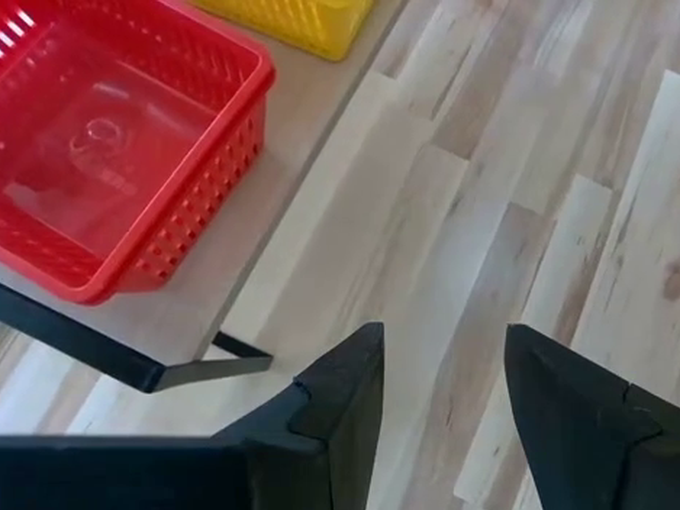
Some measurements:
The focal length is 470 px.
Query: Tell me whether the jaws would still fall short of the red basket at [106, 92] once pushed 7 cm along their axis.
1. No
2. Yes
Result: 2.
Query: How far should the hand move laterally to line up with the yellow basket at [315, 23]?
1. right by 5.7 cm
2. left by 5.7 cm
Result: 2.
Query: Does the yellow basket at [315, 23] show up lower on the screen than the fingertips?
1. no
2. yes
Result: 1.
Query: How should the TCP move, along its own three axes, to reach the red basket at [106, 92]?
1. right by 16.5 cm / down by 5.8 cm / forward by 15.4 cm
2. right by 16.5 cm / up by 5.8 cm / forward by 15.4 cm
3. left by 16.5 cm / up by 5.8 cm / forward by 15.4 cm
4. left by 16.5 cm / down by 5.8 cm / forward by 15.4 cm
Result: 3.
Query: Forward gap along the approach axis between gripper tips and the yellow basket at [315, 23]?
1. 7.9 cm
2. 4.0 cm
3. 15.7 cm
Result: 3.
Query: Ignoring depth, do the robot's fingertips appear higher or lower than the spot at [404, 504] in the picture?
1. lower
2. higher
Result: 2.
